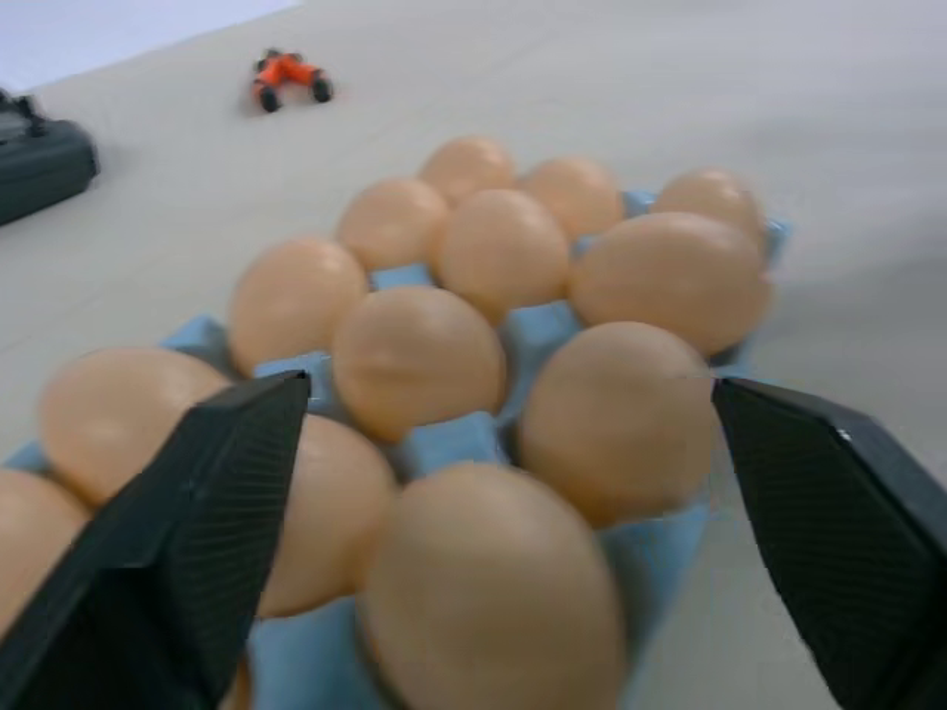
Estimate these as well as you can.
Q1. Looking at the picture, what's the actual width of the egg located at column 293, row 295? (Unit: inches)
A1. 1.5 in

